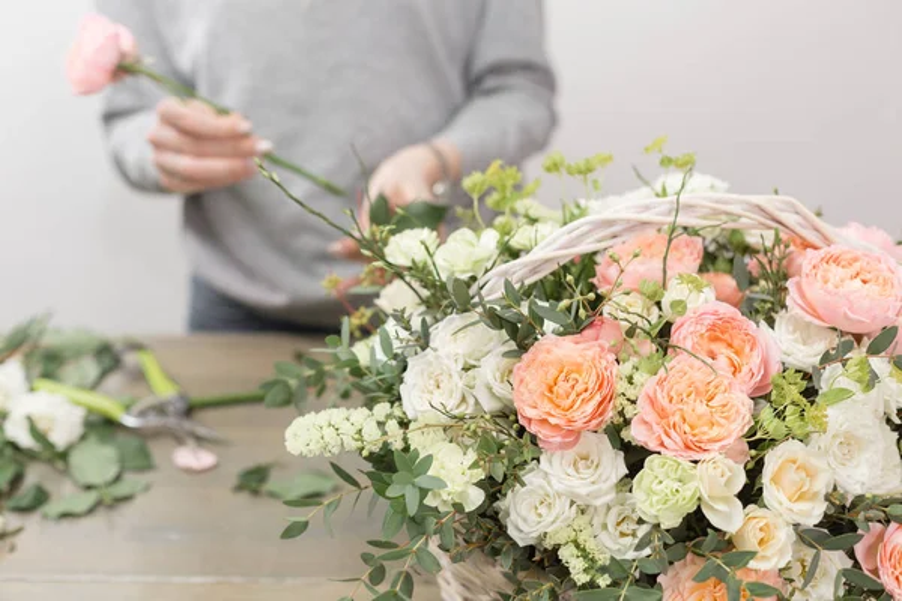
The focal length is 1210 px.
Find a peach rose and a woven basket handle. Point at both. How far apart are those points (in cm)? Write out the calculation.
Peach rose: pixel (690, 410), depth: about 77.1 cm
Woven basket handle: pixel (657, 218), depth: about 83.1 cm
Gap across the image: about 12.8 cm
Depth gap = 83.1 - 77.1 = 6.0 cm
Straight-line distance = sqrt(gap across the image^2 + depth gap^2) = sqrt(12.8^2 + 6.0^2) = 14.1 cm
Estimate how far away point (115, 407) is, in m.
1.181
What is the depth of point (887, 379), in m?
0.810
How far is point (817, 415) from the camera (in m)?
0.769
